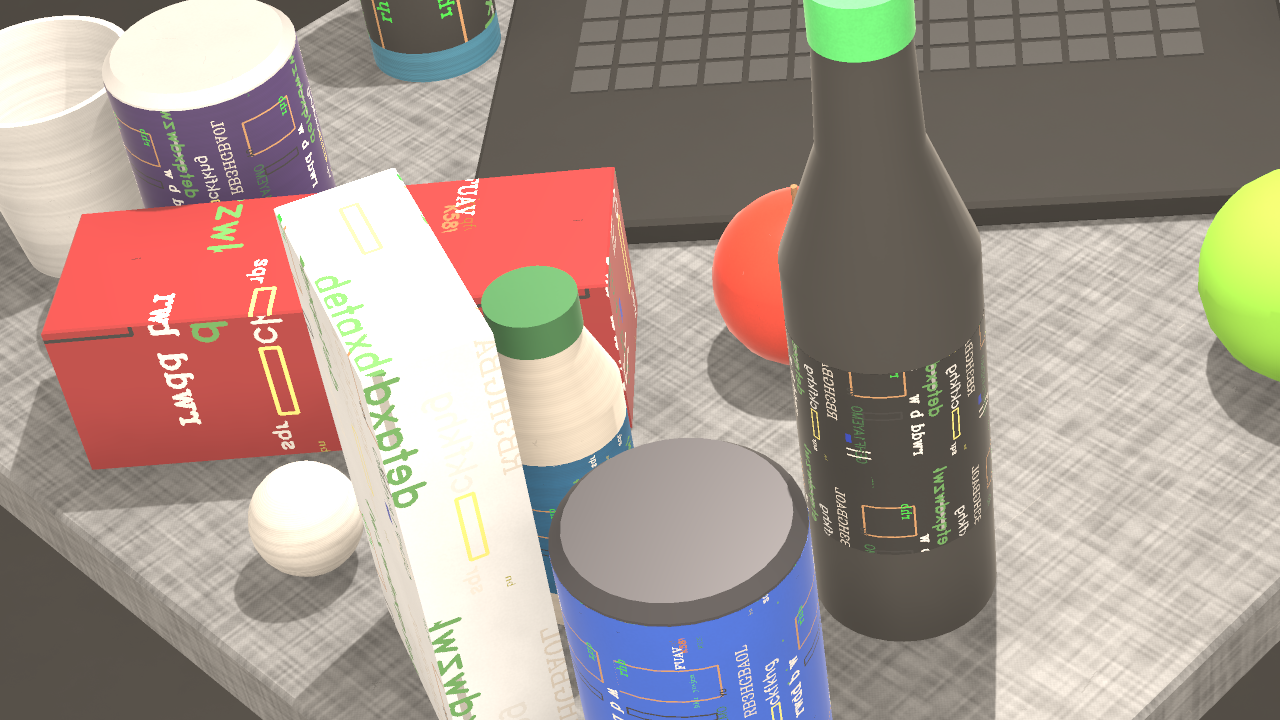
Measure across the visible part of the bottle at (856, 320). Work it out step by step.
Actual size ≈ 5.9 cm
Edges: (785, 324), (984, 314)
Size in the image = √((984 − 785)² + (324 − 314)²) = 199 px
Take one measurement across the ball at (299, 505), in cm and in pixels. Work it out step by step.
Actual size ≈ 3.9 cm
Edges: (288, 464), (319, 574)
Size in the image = √((319 − 288)² + (574 − 464)²) = 114 px
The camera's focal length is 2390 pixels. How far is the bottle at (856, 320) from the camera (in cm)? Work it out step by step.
Depth = focal length × actual size / size in the image = 2390 × 5.9 / 199 = 70.9 cm
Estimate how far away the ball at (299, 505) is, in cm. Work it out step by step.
Depth = focal length × actual size / size in the image = 2390 × 3.9 / 114 = 81.8 cm
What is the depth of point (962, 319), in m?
0.698
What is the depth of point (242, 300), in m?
0.845
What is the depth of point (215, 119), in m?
0.878
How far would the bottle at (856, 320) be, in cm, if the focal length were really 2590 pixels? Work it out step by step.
Depth = focal length × actual size / size in the image = 2590 × 5.9 / 199 = 76.8 cm
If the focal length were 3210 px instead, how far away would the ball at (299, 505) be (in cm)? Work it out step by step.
Depth = focal length × actual size / size in the image = 3210 × 3.9 / 114 = 109.8 cm
